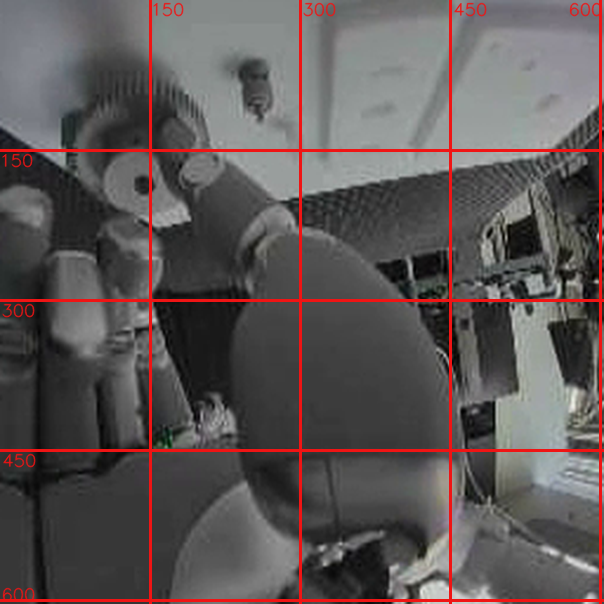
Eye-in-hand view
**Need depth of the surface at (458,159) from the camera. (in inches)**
about 9.7 in

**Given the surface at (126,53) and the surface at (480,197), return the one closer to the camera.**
the surface at (126,53)

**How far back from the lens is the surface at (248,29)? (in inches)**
about 4.0 in

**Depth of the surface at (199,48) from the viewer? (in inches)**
about 4.1 in

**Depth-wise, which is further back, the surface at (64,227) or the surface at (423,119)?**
the surface at (64,227)

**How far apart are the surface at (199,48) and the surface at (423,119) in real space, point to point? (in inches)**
about 5.3 in

